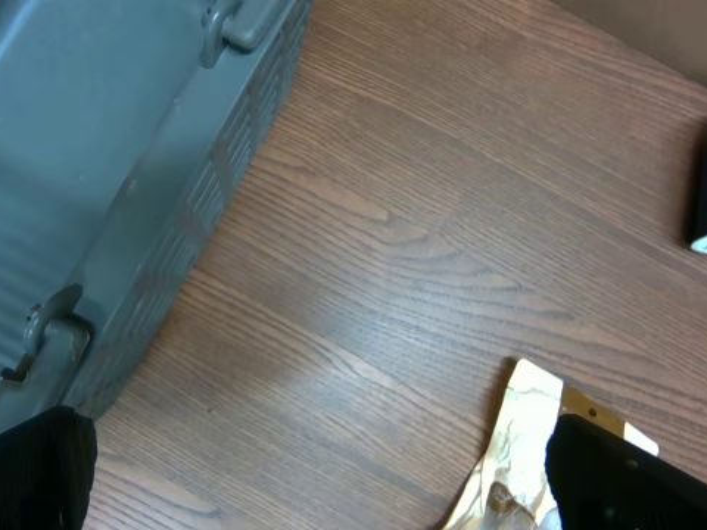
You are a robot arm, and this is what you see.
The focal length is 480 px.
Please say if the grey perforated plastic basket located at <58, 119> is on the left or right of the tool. Left
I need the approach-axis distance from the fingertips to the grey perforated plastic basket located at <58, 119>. 342 millimetres
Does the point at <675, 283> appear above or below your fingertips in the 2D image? Above
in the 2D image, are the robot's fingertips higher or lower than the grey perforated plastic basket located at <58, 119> Lower
